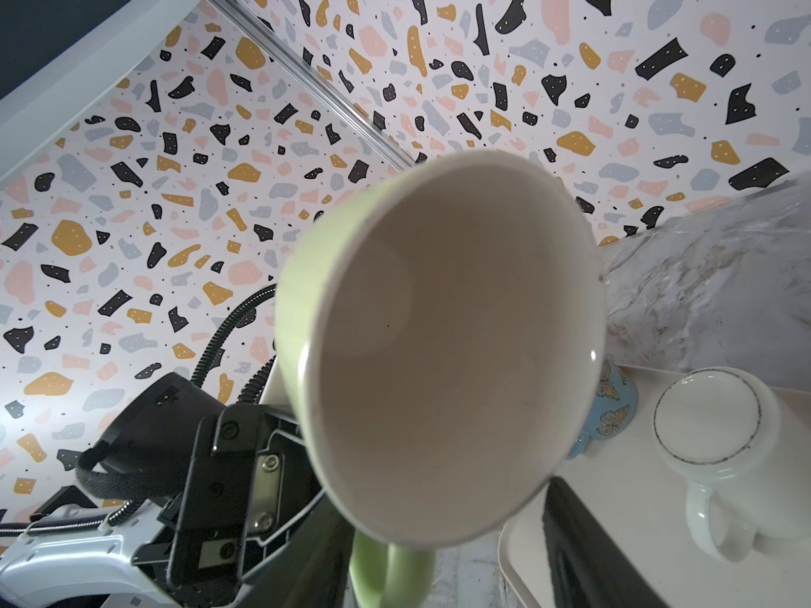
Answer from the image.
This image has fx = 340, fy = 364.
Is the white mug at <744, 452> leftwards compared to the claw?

No.

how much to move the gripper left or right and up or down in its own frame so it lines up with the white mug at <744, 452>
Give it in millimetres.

Right: 180mm, then down: 83mm.

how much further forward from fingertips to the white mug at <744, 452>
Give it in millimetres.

Approximately 88mm.

